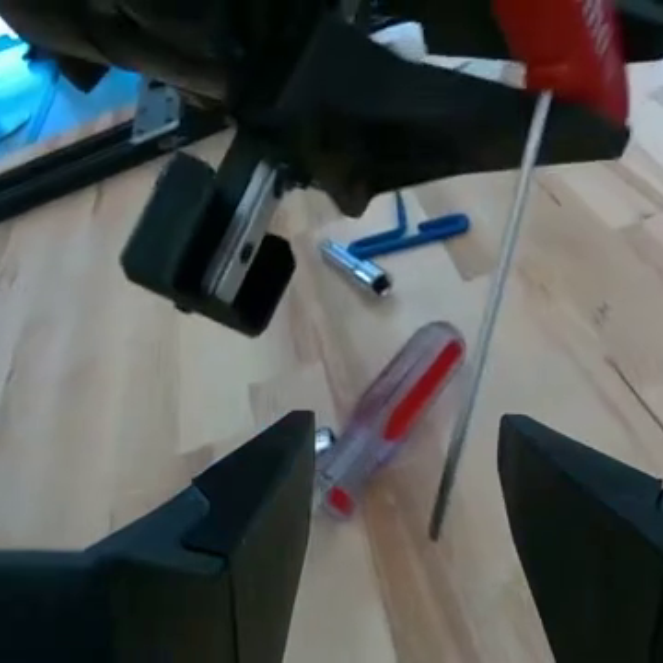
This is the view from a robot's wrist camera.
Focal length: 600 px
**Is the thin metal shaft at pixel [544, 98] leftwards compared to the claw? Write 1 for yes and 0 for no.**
0

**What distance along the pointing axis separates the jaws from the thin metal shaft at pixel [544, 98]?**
For the fingertips to be even with the thin metal shaft at pixel [544, 98], the arm must advance 48 mm.

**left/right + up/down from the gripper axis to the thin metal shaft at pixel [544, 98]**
Aligning the claw with the thin metal shaft at pixel [544, 98] in the gripper's frame takes 32 mm right and 60 mm up.

